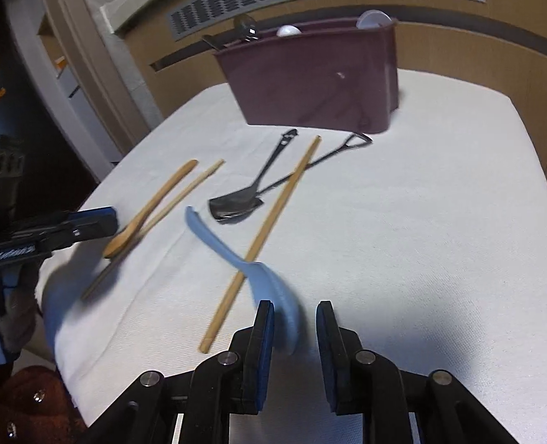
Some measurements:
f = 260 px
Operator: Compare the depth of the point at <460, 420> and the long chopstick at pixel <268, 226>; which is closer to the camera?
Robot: the point at <460, 420>
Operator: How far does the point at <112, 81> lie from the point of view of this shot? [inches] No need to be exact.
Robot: 20in
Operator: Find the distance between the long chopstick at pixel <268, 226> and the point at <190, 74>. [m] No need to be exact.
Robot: 0.54m
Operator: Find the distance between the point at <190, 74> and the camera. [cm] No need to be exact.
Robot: 53cm
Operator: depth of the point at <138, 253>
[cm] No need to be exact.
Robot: 21cm
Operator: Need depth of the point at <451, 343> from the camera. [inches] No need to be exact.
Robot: 4in
